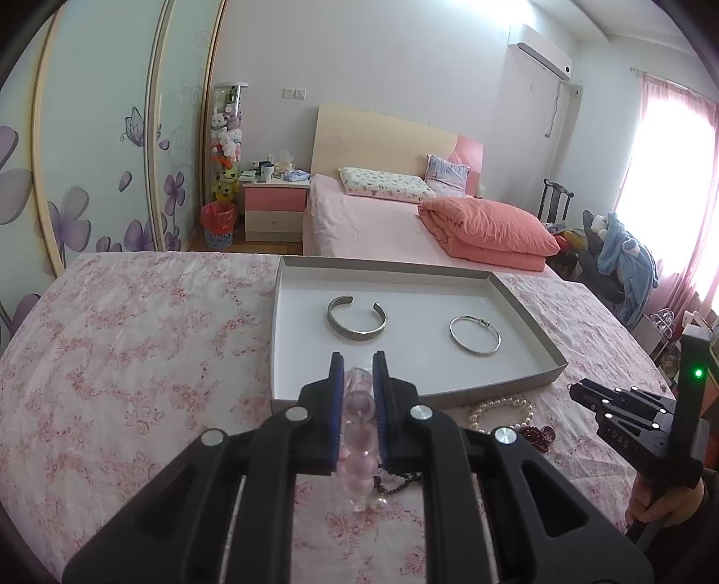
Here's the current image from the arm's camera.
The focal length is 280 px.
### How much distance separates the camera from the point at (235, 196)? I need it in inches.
About 72.1 in

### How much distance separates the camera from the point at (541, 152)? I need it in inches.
About 89.5 in

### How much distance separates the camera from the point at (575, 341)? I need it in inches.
About 14.2 in

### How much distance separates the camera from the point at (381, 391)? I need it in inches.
About 3.5 in

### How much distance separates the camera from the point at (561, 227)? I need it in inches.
About 81.2 in

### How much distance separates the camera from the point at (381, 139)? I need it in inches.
About 76.7 in

